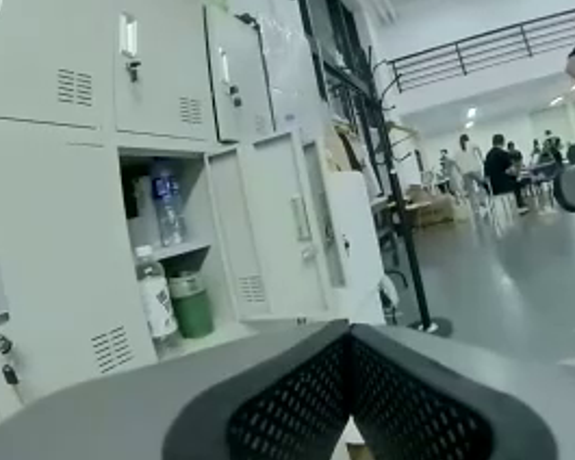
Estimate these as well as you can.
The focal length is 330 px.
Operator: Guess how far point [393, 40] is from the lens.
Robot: ~4.7 meters
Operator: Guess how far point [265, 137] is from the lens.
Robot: ~0.7 meters
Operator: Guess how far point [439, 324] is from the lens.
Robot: ~1.9 meters
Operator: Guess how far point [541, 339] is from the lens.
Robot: ~1.4 meters
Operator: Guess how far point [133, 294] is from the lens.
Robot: ~0.6 meters
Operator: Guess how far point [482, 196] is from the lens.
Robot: ~4.0 meters
